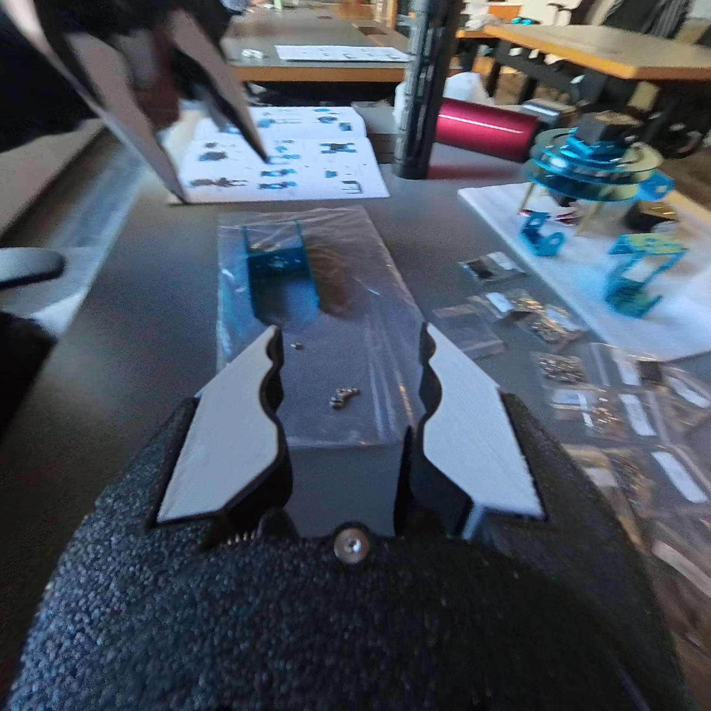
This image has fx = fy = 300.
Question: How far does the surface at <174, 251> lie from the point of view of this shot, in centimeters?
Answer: 31.7cm

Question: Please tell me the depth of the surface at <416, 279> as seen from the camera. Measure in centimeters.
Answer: 30.2cm

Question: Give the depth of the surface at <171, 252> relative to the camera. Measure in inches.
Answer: 12.4in

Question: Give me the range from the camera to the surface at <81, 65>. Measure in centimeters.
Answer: 18.8cm

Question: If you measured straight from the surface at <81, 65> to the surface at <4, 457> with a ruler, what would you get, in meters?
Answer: 0.249m

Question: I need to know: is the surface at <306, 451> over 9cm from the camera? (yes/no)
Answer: yes

